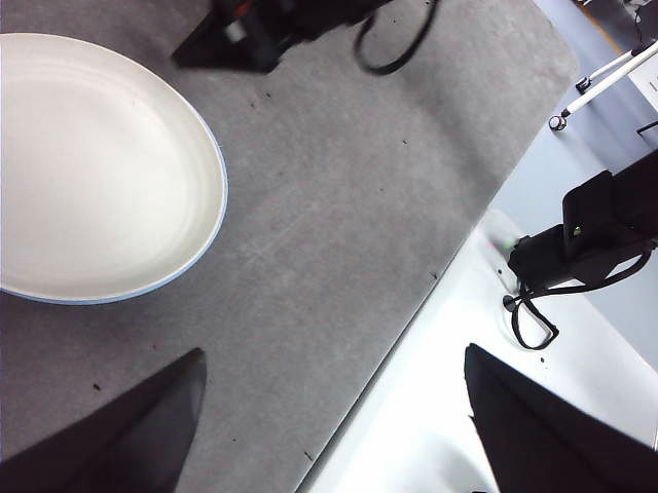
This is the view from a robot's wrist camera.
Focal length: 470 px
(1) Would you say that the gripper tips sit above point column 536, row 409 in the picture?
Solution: yes
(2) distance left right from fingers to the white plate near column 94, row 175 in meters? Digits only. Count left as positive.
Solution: 0.167
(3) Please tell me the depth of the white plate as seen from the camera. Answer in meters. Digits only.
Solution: 0.322
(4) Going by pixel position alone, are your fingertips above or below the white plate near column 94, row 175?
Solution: below
